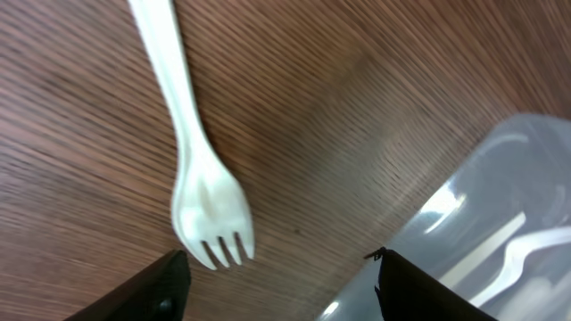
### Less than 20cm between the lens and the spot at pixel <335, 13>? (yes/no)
yes

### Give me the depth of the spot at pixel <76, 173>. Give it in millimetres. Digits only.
102

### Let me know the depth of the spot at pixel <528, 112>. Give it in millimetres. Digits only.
148

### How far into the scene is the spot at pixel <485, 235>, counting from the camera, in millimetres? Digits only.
182

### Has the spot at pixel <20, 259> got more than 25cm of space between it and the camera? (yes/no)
no

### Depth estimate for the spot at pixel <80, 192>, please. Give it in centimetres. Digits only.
10.6

